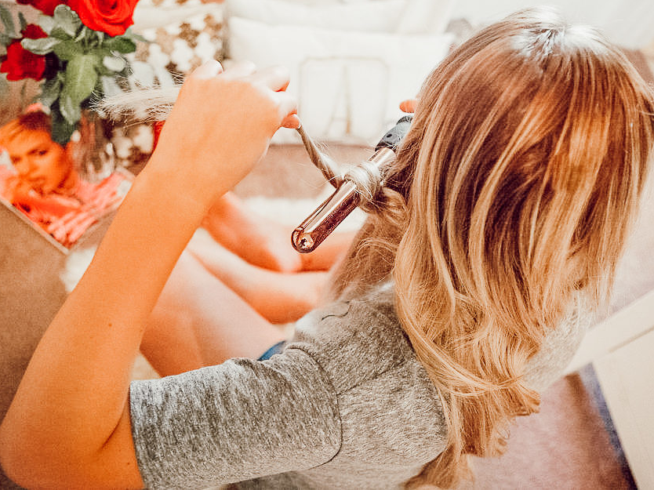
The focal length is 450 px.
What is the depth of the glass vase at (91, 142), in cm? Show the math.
Endpoints: (88, 110), (94, 181)
Physical size ≈ 14.6 cm
Size in pixels = √((94 - 88)² + (181 - 110)²) = 71 px
Depth = focal length · physical size / size in pixels = 450 · 14.6 / 71 = 92.5 cm
